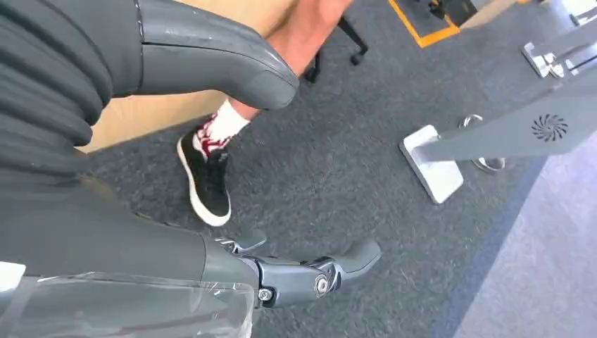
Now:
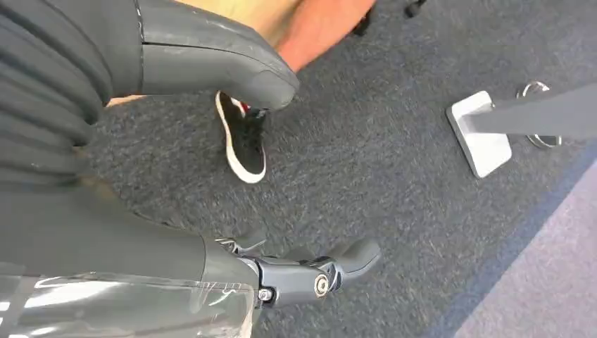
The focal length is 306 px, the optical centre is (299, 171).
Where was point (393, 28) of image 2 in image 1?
[341, 75]
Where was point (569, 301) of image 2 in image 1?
[540, 315]
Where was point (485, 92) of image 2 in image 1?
[431, 126]
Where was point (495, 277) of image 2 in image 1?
[469, 300]
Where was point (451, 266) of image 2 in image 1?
[425, 293]
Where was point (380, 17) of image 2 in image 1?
[329, 66]
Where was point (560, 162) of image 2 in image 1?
[506, 183]
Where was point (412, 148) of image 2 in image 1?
[372, 181]
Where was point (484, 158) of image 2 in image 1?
[438, 185]
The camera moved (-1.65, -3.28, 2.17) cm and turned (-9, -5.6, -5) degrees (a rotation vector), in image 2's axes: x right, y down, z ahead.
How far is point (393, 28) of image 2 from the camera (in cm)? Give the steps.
Same point in image 1: (341, 75)
Lens distortion: small
Corrected for the turn = (341, 75) rotated by (9, 5.6, 5) degrees = (387, 22)
Parallax in x = 387 - 393 = -6 px, too small to triangulate
Estimated depth ≈ 130.3 cm
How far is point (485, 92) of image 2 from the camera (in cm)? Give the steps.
Same point in image 1: (431, 126)
Lens distortion: small
Corrected for the turn = (431, 126) rotated by (9, 5.6, 5) degrees = (480, 86)
Parallax in y = 86 - 92 = -6 px, too small to triangulate
Estimated depth ≈ 143.3 cm
